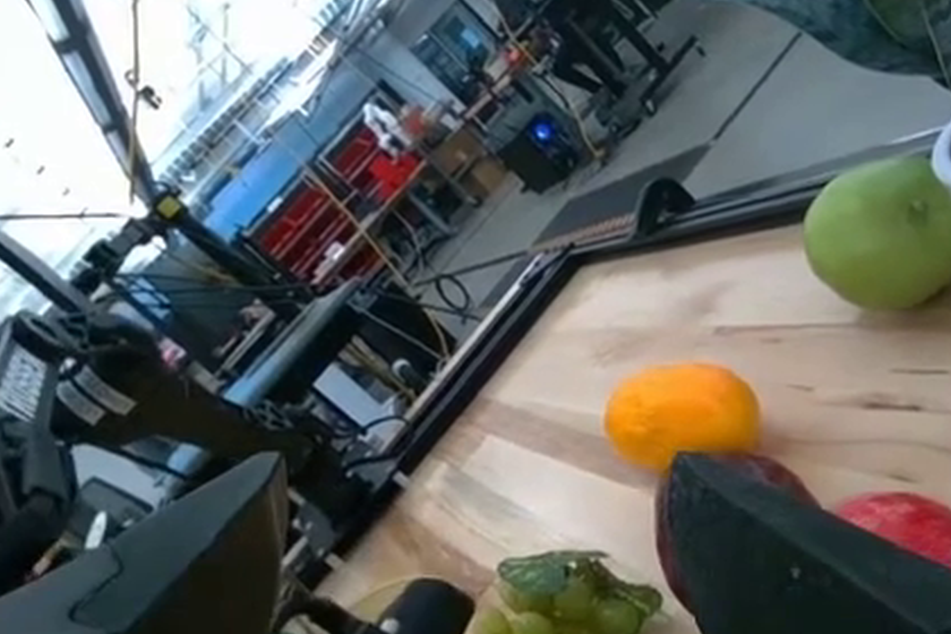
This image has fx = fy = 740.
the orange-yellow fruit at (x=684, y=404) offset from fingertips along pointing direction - 24.7 centimetres
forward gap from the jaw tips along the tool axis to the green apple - 24.0 centimetres
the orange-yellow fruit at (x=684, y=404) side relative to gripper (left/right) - Right
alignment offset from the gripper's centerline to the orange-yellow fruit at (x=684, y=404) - 12.7 centimetres right / 9.6 centimetres down
